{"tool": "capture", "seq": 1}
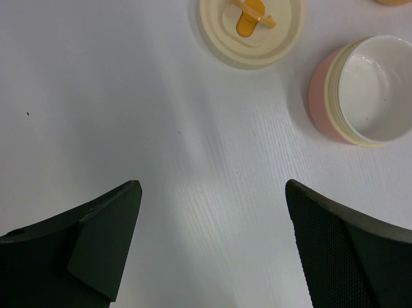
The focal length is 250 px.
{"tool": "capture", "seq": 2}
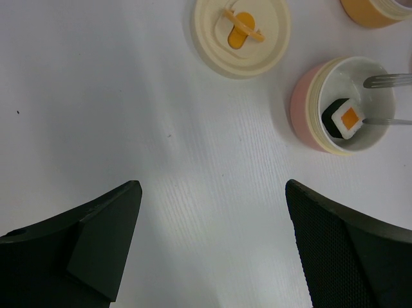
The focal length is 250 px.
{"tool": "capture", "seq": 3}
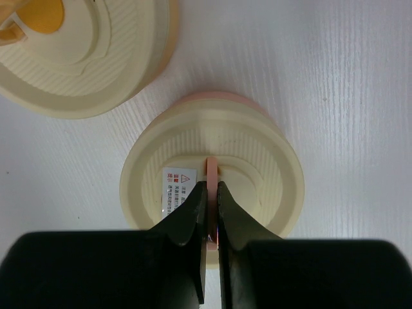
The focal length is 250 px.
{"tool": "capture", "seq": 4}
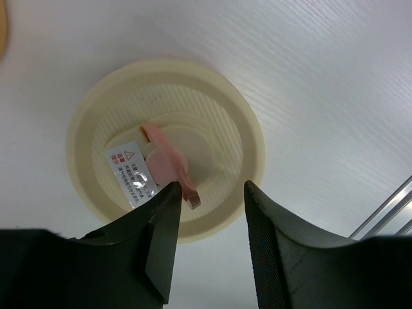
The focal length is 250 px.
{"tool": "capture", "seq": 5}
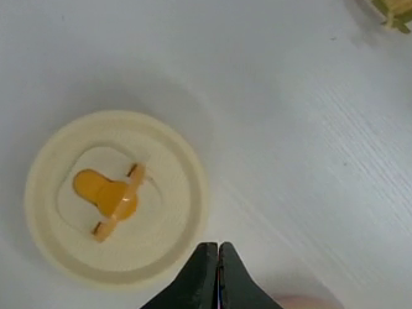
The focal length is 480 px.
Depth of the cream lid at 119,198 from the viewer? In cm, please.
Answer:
30.3 centimetres
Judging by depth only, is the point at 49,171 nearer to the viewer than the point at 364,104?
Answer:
Yep
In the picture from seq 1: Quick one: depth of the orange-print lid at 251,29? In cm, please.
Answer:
25.9 centimetres
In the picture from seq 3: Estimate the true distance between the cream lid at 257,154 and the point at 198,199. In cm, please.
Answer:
5.4 centimetres
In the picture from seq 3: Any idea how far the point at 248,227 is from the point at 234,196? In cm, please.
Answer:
7.3 centimetres
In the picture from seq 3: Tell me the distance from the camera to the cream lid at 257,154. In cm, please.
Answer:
14.8 centimetres
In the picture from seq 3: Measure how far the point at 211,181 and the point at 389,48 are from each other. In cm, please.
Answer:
15.4 centimetres
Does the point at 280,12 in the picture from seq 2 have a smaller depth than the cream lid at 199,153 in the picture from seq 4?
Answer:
Nope
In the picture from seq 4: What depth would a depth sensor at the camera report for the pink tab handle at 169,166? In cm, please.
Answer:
16.3 centimetres
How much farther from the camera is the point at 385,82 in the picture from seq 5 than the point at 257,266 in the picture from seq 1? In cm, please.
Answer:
9.4 centimetres
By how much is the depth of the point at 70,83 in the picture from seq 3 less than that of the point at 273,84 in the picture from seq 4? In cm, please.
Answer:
4.9 centimetres
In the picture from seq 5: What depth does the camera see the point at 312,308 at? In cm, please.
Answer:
35.3 centimetres
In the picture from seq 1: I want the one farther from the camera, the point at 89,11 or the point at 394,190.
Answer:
The point at 394,190
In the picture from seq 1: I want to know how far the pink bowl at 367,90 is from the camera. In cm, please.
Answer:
29.2 centimetres
